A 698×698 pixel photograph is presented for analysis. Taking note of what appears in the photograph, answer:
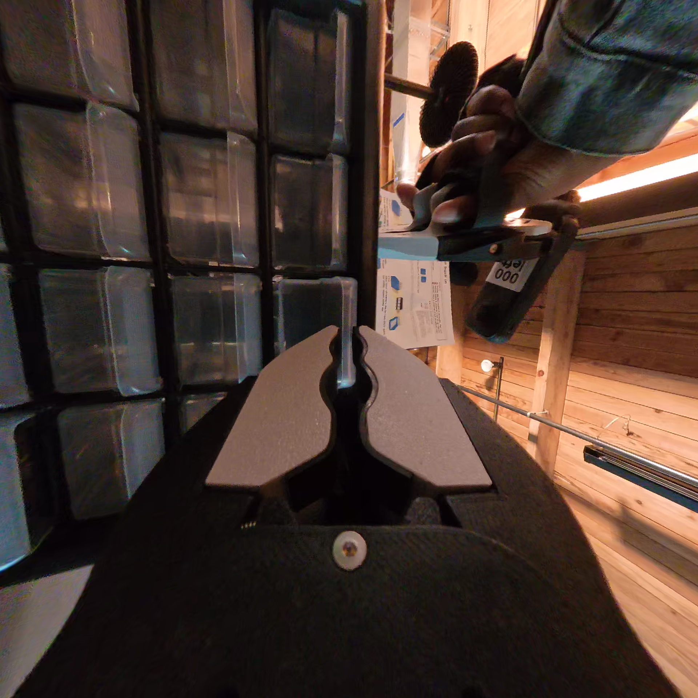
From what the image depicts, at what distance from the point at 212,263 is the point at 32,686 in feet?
0.446

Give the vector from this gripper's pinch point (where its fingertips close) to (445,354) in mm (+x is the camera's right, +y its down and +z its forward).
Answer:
(1159, 80, 3358)

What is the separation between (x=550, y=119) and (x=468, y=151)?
0.042 metres

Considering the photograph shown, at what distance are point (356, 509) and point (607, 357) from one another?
110.82 inches

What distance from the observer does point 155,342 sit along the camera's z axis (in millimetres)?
136

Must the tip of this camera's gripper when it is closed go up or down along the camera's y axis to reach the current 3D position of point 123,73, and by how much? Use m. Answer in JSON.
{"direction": "up", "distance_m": 0.100}

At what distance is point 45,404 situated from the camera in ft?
0.407

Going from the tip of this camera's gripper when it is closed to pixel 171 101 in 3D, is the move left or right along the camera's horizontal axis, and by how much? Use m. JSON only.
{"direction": "left", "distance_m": 0.075}

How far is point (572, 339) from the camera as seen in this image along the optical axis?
2399 millimetres

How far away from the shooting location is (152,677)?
0.123 ft

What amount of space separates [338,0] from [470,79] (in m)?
1.667

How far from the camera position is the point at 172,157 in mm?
129

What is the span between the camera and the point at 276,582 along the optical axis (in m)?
0.046

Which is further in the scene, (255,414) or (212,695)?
(255,414)

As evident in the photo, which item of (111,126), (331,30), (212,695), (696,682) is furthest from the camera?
(696,682)

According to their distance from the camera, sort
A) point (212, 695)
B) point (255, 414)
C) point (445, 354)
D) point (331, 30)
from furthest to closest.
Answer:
point (445, 354)
point (331, 30)
point (255, 414)
point (212, 695)

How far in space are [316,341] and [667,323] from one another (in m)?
2.726

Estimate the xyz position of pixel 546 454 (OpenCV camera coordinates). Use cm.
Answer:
(171.3, 91.3, 253.9)

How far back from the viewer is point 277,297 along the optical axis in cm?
15.3

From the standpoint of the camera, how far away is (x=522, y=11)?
2.654 m

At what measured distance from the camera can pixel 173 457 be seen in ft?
0.228

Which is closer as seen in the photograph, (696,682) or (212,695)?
(212,695)

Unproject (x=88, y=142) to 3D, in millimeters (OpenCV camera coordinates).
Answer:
(-96, -76, 108)

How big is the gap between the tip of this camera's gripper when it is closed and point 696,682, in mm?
3499

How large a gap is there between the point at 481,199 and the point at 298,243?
0.107m

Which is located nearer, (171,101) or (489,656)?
(489,656)

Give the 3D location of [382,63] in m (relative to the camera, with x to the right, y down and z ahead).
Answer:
(0.016, -0.141, 0.145)
